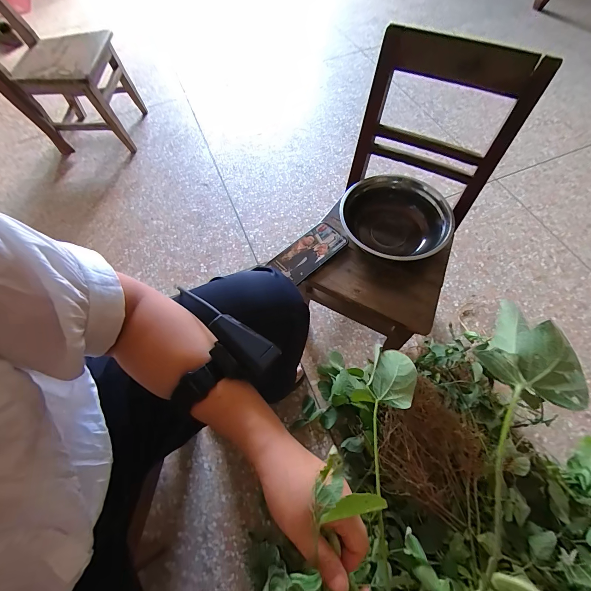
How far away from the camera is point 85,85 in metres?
0.88

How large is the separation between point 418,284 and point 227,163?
0.85m

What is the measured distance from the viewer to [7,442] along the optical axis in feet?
0.64

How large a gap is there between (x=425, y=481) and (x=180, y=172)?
1.13 metres

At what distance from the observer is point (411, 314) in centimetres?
50.5

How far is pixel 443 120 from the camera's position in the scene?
3.657 feet

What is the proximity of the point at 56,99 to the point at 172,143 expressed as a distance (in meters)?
0.49

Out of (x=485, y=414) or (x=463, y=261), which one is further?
(x=463, y=261)

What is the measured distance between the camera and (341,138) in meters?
1.09

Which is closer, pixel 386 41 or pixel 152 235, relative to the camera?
pixel 386 41

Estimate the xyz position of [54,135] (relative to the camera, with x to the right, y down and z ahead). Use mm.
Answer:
(-826, -549, 993)

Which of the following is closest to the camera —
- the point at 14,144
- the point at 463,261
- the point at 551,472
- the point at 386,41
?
the point at 386,41

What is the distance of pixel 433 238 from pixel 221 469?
654 mm

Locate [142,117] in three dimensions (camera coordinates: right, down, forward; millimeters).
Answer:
(-641, -745, 1210)

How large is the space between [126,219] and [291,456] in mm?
985

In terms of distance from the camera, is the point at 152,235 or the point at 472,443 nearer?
the point at 472,443

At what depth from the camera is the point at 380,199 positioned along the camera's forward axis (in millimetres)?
594

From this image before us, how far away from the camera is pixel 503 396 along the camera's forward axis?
661 millimetres

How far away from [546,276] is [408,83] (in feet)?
2.98

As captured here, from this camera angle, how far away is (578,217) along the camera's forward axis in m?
0.89

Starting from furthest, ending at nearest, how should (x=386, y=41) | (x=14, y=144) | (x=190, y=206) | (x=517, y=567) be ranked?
(x=14, y=144), (x=190, y=206), (x=517, y=567), (x=386, y=41)

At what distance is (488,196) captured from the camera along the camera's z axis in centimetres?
94.6

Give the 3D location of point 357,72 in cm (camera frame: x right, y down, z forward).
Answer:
(26.0, -93.7, 121.5)
